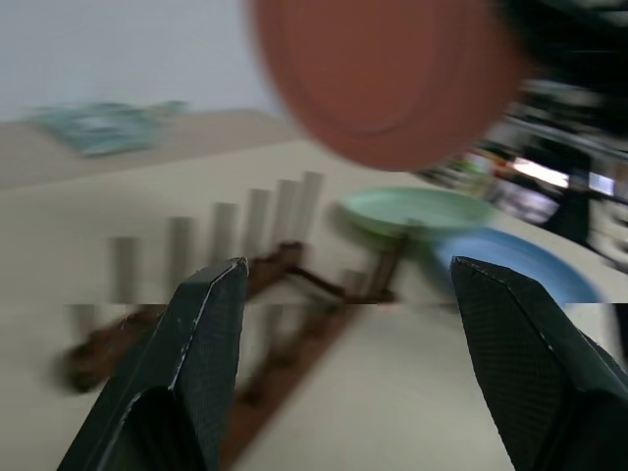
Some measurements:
### What's the range from the camera to pixel (497,296)? Measure in cm. Reply in plain English.
8.0 cm from the camera.

### What's the straight distance from pixel (88,150) over to pixel (294,377)? Measure in cm. Reply in plain English.
42.1 cm

### Depth ordering question: pixel (491,248) in front of pixel (173,317) relative to the camera? Return a boolean.
false

